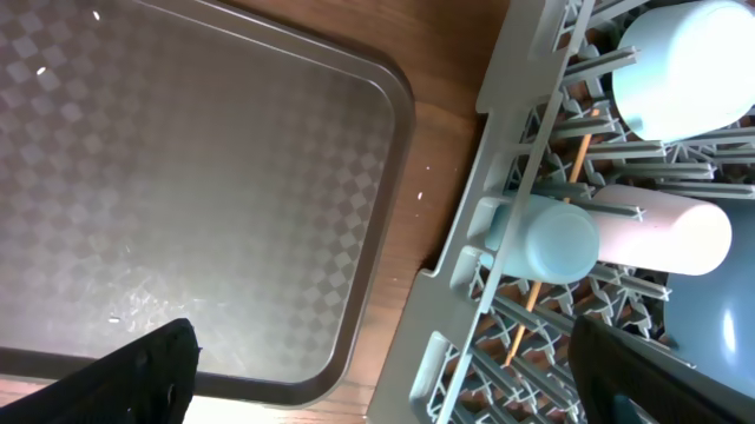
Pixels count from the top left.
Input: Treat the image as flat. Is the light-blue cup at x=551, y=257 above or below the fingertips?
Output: Above.
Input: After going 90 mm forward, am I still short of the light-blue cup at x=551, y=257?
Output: Yes.
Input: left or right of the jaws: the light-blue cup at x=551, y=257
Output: right
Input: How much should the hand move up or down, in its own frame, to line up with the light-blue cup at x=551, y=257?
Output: Down 69 mm.
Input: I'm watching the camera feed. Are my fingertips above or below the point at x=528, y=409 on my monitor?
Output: Above.
